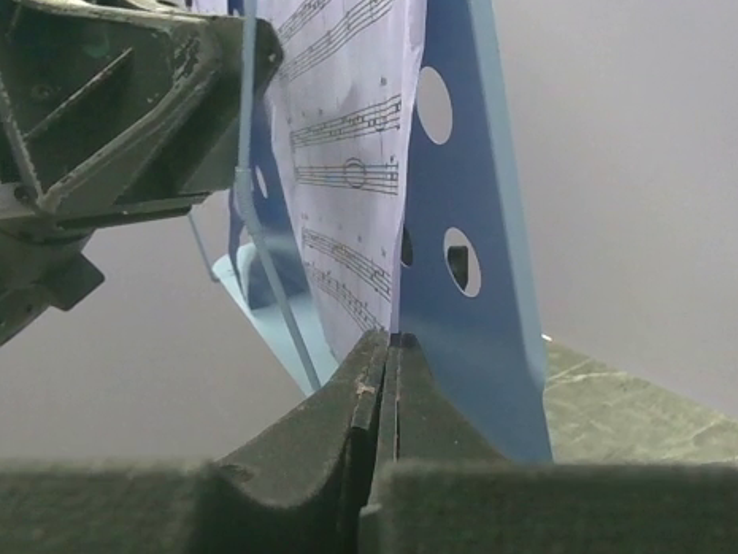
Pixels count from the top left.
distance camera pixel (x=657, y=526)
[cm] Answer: ~3.1 cm
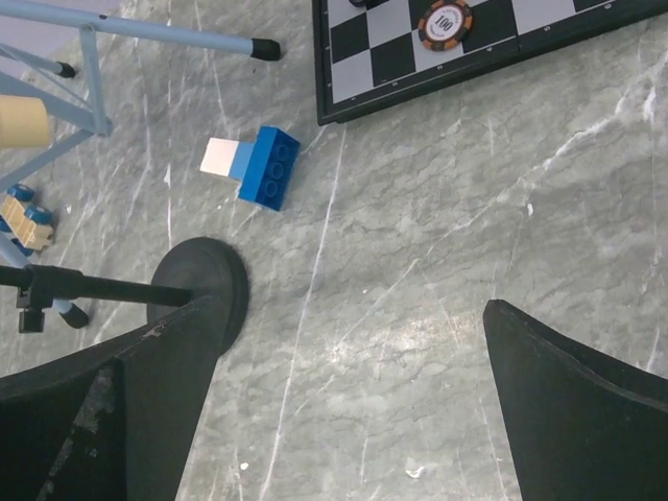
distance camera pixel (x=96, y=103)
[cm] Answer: ~44.6 cm
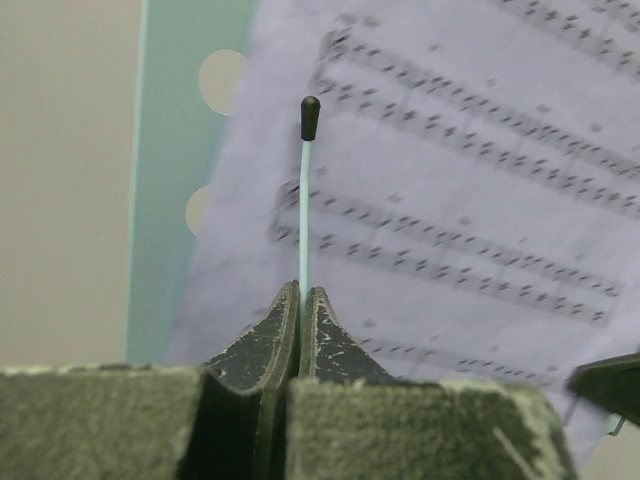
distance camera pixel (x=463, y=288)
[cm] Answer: ~18.0 cm
